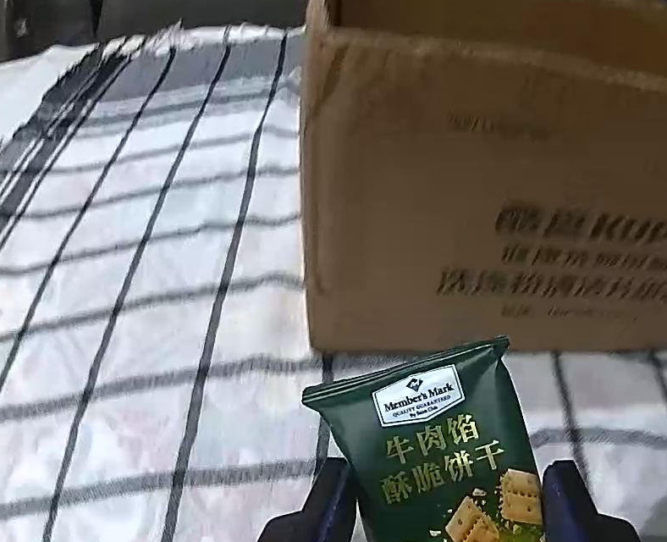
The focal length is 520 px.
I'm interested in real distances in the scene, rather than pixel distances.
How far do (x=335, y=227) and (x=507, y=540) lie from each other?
116 mm

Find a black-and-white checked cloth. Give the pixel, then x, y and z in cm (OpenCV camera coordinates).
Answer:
[74,359], at (-13.5, 4.0, 24.2)

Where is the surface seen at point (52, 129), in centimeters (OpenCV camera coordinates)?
(-26.4, -13.5, 42.0)

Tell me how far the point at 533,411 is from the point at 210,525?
0.151 metres

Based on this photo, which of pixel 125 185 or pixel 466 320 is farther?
pixel 125 185

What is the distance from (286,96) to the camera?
436 millimetres

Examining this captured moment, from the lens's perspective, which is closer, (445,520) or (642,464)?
(445,520)

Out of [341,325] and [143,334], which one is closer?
[341,325]

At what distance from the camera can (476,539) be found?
0.350 feet

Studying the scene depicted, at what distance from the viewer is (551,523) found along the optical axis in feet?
0.310

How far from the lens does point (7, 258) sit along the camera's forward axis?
300 millimetres

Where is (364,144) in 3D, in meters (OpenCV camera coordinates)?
(0.008, -0.039, 0.156)

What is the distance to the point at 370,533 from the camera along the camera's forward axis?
113 mm

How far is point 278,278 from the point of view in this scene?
27.8 centimetres

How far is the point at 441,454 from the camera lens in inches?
4.46

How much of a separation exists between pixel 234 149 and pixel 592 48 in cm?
25.0

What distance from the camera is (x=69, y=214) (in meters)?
0.327

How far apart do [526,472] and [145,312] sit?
0.703 ft

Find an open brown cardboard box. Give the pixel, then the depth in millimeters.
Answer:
[540, 190], 165 millimeters
